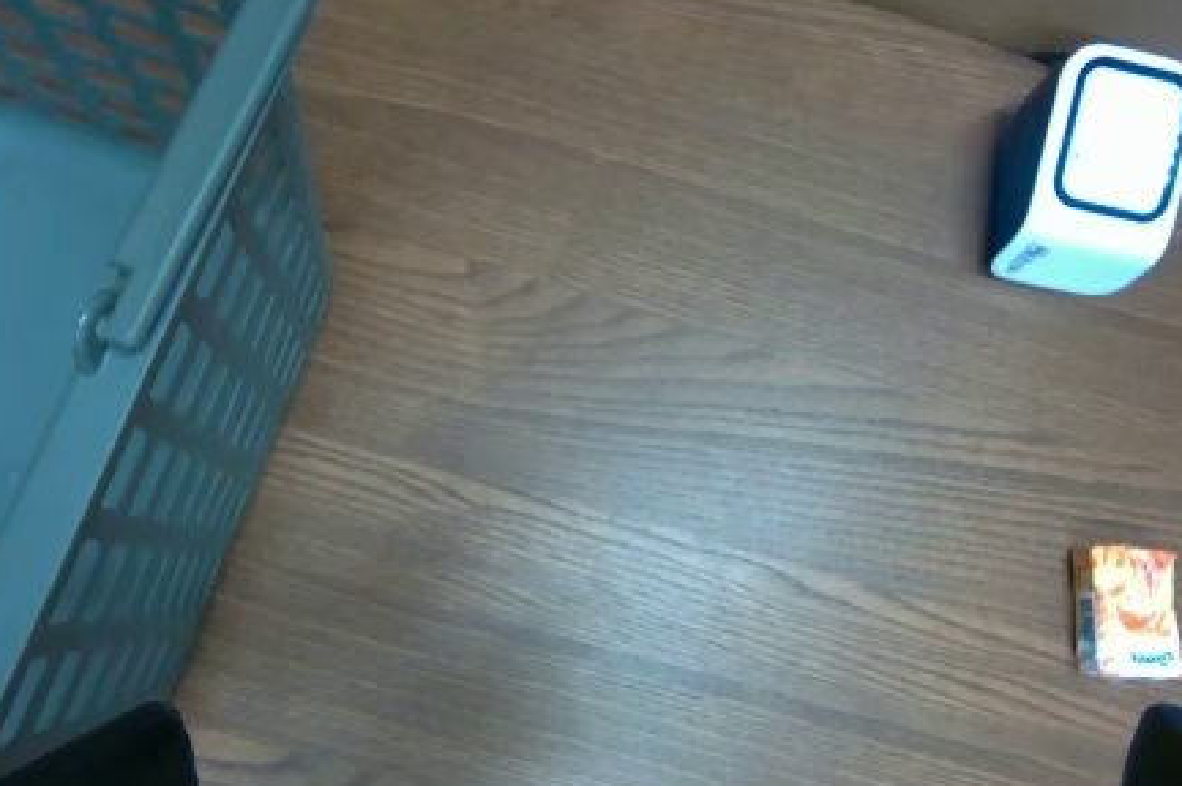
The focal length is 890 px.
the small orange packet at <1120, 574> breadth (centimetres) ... 5.4
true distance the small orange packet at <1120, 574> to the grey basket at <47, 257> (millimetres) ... 624
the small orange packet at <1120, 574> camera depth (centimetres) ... 51.0
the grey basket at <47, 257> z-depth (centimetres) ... 47.3
